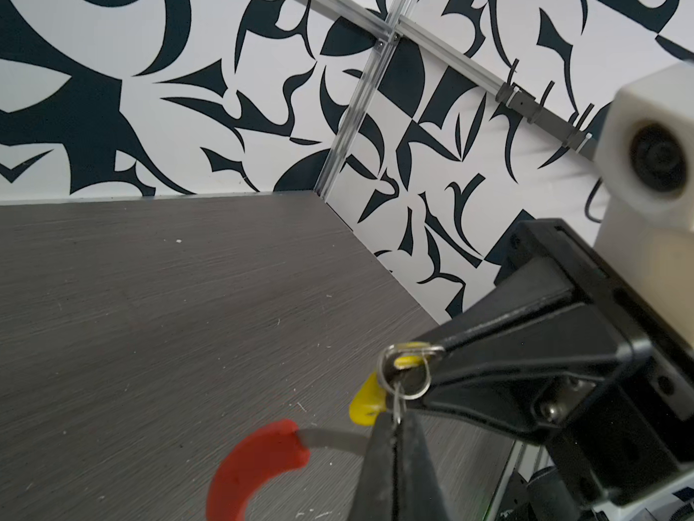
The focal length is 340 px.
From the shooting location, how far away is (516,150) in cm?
63.0

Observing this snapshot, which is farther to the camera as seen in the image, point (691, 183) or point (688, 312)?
point (688, 312)

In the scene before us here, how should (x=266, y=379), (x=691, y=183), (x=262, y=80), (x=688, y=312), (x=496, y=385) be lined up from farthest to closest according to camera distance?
(x=262, y=80) > (x=266, y=379) > (x=496, y=385) > (x=688, y=312) > (x=691, y=183)

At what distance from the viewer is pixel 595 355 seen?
10.0cm

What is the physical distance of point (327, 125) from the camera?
85.4cm

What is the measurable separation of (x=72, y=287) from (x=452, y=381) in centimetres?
52.0

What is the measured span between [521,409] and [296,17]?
28.02 inches

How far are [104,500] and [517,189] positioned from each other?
0.72 meters

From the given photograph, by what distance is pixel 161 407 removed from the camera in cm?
41.4

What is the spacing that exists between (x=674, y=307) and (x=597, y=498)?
0.235 feet

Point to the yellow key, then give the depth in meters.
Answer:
[365, 404], 0.129 meters

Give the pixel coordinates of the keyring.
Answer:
(255, 469)

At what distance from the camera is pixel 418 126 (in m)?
0.76

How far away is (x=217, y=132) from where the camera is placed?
2.241 ft

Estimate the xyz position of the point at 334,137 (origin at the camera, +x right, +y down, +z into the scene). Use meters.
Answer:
(-0.028, -0.309, 0.895)

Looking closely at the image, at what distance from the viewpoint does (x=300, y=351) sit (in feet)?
1.77

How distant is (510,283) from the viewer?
125 millimetres

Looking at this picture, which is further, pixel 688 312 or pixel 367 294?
pixel 367 294

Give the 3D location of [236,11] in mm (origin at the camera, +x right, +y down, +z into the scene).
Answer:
(-177, -383, 561)
